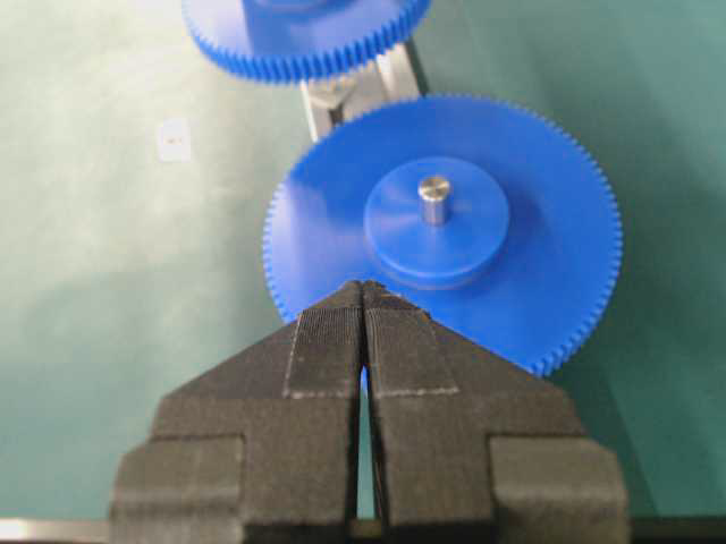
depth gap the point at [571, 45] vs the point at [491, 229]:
10.9 cm
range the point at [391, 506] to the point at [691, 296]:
27.4 cm
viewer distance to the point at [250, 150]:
38.7 cm
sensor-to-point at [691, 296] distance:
31.6 cm
